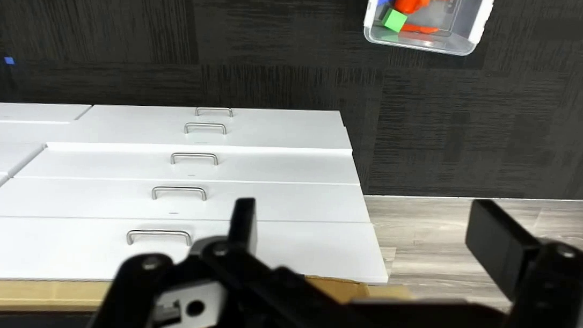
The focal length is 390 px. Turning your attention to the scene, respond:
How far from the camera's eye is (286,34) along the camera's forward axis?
1.252 meters

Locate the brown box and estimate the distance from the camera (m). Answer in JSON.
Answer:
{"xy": [339, 286], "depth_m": 0.494}

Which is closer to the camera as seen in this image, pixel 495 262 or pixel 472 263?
pixel 495 262

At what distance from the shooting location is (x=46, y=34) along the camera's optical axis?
124.9 cm

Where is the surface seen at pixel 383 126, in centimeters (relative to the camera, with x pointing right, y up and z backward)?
(32.7, 13.2, -141.1)

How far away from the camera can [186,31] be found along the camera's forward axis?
1.244 metres

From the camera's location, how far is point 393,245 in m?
1.681

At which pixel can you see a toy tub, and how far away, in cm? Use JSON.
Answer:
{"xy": [443, 37], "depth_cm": 121.8}

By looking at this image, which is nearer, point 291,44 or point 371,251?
point 371,251

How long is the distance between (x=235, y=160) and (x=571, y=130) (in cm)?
123.2

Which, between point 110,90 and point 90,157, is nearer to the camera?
point 90,157

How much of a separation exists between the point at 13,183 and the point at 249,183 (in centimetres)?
50.4

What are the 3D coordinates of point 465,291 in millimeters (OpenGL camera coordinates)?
(808, -592, -1820)

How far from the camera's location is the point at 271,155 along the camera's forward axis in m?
0.987

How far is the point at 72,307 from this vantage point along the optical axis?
0.576 m

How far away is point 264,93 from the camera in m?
1.348

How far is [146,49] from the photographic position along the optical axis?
1.272m

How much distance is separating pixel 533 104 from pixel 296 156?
926mm

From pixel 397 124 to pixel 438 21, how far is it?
1.170ft
